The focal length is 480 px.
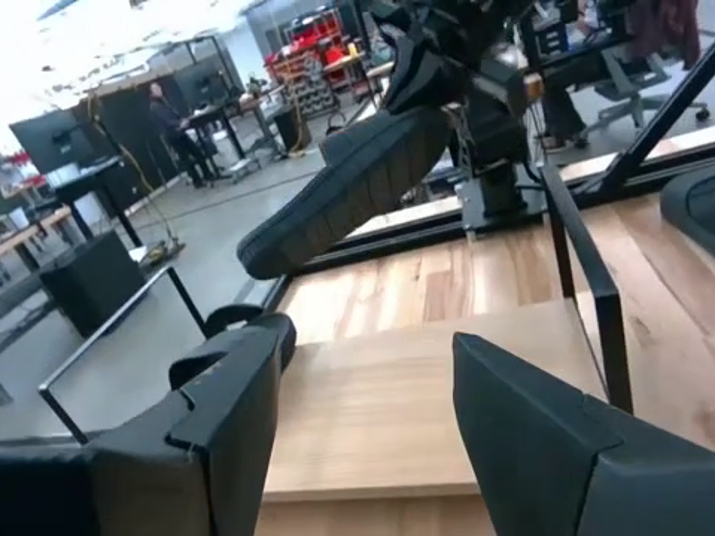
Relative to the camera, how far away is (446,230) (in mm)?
786

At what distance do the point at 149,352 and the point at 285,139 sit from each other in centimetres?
347.5

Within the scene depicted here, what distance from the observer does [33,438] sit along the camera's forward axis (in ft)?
8.086

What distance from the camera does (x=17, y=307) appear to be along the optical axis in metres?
3.476

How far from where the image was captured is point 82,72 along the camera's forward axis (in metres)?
4.782

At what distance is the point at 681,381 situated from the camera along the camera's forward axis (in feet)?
1.336

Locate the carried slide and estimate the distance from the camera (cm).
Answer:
(356, 177), 42.8 cm

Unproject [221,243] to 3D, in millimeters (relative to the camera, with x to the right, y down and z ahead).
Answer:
(-1235, -221, 4294)

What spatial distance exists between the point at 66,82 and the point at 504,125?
17.814ft

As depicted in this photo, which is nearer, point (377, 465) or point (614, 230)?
point (377, 465)

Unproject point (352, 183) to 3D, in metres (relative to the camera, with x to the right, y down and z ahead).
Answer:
(-0.005, -0.074, 0.430)

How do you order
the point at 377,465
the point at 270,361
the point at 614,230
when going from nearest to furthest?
1. the point at 270,361
2. the point at 377,465
3. the point at 614,230

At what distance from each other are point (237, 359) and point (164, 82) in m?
5.724

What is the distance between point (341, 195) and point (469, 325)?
188 mm

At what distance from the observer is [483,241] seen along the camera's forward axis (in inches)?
29.17

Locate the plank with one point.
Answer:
[447, 389]

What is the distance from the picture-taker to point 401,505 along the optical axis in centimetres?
39.0

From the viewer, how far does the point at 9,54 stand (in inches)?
176.60

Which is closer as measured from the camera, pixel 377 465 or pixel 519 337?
pixel 377 465
